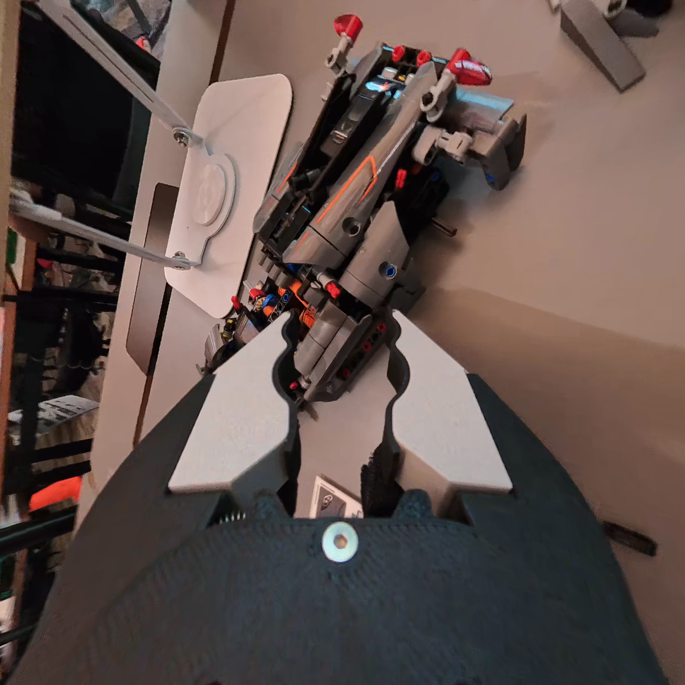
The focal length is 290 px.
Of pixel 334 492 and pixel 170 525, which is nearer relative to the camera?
pixel 170 525

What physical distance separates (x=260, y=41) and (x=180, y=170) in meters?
0.17

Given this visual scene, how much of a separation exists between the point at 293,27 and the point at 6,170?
24.1 cm

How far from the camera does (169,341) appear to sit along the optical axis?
365mm

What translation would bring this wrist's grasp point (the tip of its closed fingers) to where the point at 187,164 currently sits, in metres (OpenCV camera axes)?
(-0.183, -0.194, 0.187)

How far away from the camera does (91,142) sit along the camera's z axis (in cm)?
81.9

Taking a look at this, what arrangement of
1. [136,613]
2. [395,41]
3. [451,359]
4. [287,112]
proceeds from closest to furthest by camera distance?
[136,613], [451,359], [395,41], [287,112]

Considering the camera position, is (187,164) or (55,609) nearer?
(55,609)

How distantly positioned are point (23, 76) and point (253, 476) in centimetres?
117.2

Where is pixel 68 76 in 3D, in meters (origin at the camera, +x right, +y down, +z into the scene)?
(-0.712, -0.692, 0.747)

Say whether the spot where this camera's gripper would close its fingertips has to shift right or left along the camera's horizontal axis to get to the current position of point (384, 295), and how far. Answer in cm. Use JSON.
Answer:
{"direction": "right", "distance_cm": 2.1}

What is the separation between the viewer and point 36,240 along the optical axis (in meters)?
0.97

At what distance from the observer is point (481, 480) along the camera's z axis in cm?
6.2

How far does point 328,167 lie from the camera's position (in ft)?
0.44

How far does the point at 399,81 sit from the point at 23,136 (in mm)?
1072

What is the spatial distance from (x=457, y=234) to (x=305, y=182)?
0.09 metres

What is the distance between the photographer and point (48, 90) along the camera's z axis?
0.72 m

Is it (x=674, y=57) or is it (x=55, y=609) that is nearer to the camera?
(x=55, y=609)

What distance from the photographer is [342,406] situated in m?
0.20

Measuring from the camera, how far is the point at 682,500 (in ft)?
0.36

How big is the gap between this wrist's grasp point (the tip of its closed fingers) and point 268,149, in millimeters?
197

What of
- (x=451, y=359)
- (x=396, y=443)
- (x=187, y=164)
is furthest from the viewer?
(x=187, y=164)

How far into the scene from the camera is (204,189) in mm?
299

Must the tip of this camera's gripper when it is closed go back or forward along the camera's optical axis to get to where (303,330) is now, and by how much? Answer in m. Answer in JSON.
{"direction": "forward", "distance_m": 0.024}

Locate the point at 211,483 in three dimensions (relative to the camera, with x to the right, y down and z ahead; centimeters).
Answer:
(-2.8, 3.0, 6.2)

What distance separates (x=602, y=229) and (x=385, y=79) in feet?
0.40

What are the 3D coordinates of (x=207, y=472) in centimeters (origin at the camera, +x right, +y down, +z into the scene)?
(-3.0, 2.9, 6.4)
